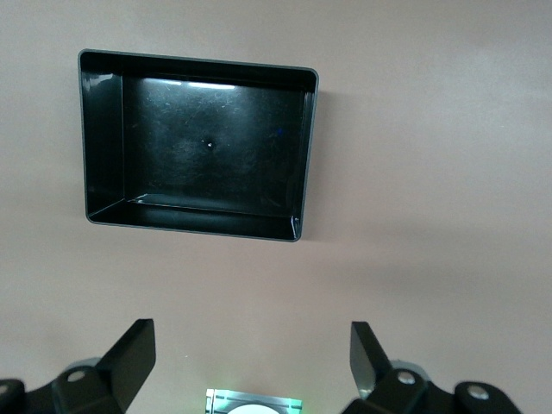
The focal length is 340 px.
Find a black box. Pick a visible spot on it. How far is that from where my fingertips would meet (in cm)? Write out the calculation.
Where the fingertips would meet: at (256, 329), depth ≈ 16.4 cm
Black box: at (103, 139), depth ≈ 51.0 cm
Forward = object depth − fingertip depth = 51.0 − 16.4 = 34.6 cm
Right of the fingertips ≈ -25.7 cm
Down from the fingertips ≈ -16.6 cm
Total distance = √(forward² + right² + down²) = √(34.6² + (-25.7)² + (-16.6)²) = 46.2 cm
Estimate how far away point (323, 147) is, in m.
0.555
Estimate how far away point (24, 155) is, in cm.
56.7
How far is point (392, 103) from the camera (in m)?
0.537
